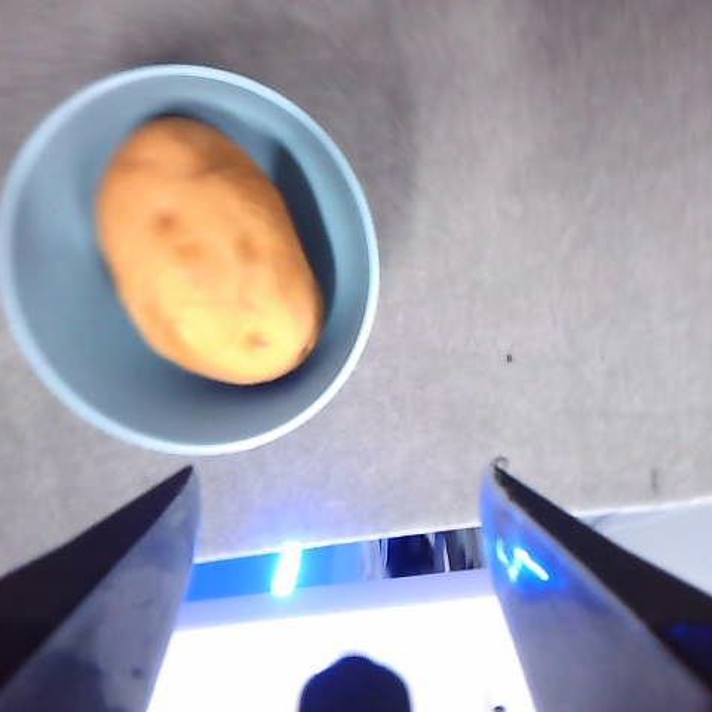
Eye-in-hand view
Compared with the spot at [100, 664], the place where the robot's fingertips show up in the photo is higher.
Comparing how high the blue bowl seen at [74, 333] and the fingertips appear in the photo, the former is higher.
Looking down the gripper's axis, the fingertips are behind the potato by 0.085 meters.
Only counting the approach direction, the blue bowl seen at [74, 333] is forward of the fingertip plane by 0.105 meters.
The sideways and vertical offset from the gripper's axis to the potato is 0.039 meters left and 0.018 meters up.
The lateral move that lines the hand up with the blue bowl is 0.094 meters left.
